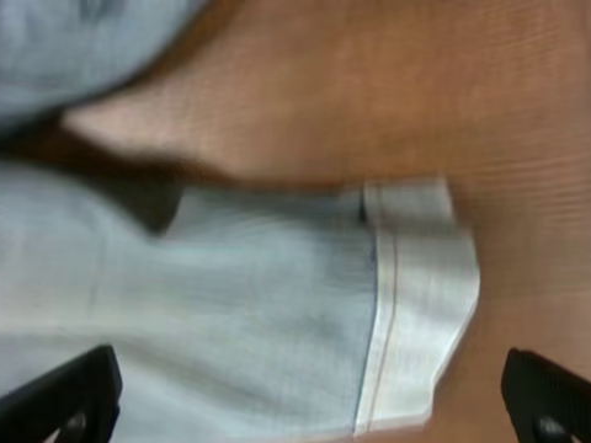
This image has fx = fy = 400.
The distance from the camera to pixel (14, 96) is 8 in.
Pixel (116, 137) appears at a camera distance of 8 in.
A straight line from pixel (116, 137) to pixel (37, 417) would be 6 in long.
Seen from the camera, pixel (52, 246) lies at a depth of 9 in.
The vector from pixel (245, 183) to pixel (52, 246) has a length of 5 in.
From the lens, pixel (196, 25) is about 7 in away.
Of the two, pixel (37, 417) and pixel (222, 249), the farther is pixel (222, 249).
